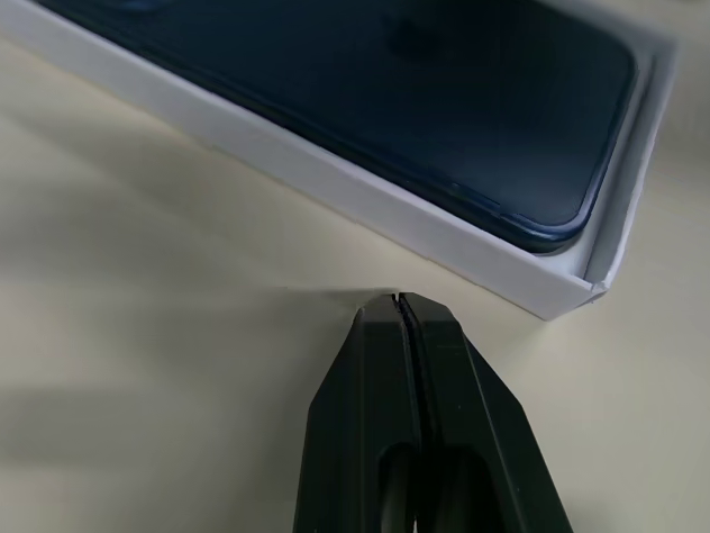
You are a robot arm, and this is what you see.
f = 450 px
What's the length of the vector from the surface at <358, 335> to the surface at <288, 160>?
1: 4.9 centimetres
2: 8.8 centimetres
1

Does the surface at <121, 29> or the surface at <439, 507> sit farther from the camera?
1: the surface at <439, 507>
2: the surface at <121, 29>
2

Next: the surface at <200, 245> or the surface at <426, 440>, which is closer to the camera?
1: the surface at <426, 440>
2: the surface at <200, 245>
1

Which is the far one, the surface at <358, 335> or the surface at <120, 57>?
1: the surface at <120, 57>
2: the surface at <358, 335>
1

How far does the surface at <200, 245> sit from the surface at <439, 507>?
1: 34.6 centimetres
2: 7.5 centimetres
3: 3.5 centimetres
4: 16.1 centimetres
2

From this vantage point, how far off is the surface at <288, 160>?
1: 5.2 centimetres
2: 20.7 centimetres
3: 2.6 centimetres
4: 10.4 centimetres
4

